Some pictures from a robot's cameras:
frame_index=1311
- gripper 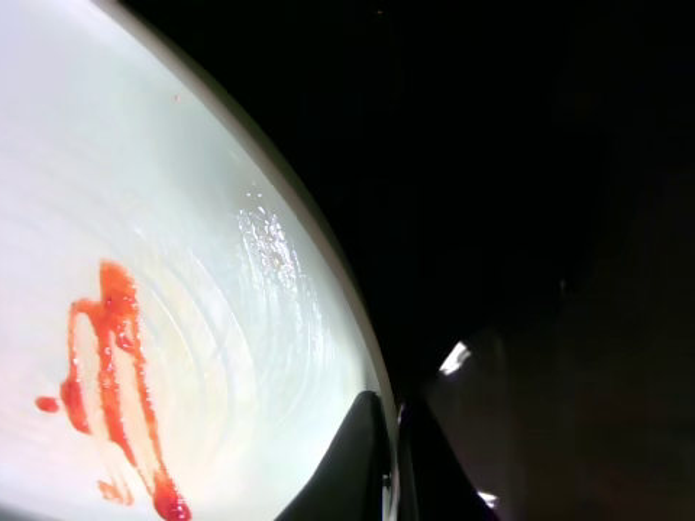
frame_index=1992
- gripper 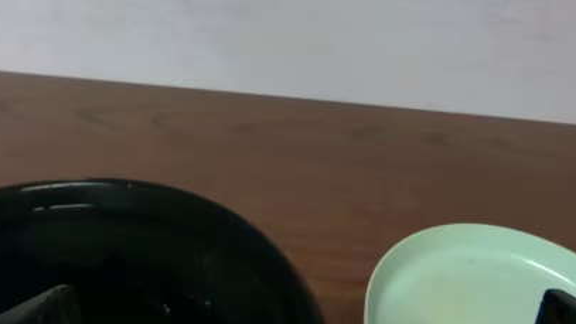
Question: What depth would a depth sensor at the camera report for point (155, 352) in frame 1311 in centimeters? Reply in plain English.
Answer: The distance from the camera to point (155, 352) in frame 1311 is 11.5 centimetres.

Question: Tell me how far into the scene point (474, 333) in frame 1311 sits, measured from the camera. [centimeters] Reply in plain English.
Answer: As far as I can tell, point (474, 333) in frame 1311 is 9.5 centimetres from the camera.

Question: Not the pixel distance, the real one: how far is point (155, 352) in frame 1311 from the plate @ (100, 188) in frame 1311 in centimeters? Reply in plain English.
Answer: The vector from point (155, 352) in frame 1311 to the plate @ (100, 188) in frame 1311 has a length of 4.0 centimetres.

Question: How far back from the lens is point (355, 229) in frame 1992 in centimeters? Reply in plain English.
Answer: The distance between the camera and point (355, 229) in frame 1992 comes out to 38.9 centimetres.

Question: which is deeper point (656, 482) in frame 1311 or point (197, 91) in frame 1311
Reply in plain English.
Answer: From the camera's viewpoint, the farther of point (656, 482) in frame 1311 and point (197, 91) in frame 1311 is point (656, 482) in frame 1311.

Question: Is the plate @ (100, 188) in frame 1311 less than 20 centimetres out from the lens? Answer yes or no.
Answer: Yes

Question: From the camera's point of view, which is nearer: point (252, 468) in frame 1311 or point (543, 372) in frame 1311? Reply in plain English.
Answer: Checking point (252, 468) in frame 1311 against point (543, 372) in frame 1311, the one with less depth is point (543, 372) in frame 1311.

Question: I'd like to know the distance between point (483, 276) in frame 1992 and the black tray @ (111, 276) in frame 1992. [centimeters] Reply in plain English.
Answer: Going straight from point (483, 276) in frame 1992 to the black tray @ (111, 276) in frame 1992 covers 26.5 centimetres.

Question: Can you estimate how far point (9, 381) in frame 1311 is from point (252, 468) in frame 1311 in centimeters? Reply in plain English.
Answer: Measured point to point, point (252, 468) in frame 1311 and point (9, 381) in frame 1311 are 6.9 centimetres apart.

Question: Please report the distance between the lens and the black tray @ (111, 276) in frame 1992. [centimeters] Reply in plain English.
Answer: The black tray @ (111, 276) in frame 1992 appears at a camera distance of 32.9 centimetres.

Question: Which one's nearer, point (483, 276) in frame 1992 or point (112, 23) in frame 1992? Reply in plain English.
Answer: Between point (112, 23) in frame 1992 and point (483, 276) in frame 1992, the nearer to the camera turns out to be point (483, 276) in frame 1992.

